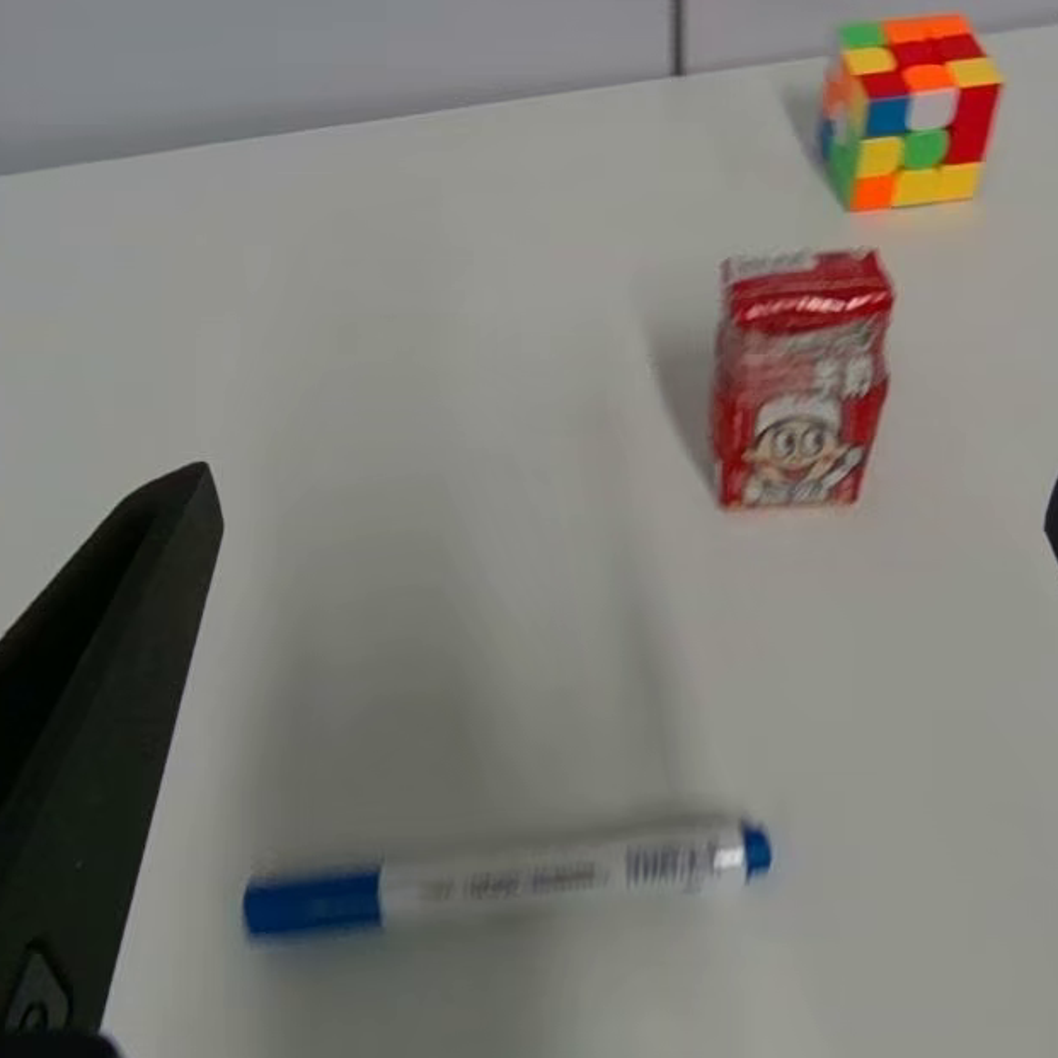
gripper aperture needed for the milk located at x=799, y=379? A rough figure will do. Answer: Just about 5 cm.
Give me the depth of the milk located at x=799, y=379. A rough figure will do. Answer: Roughly 34 cm from the viewpoint.
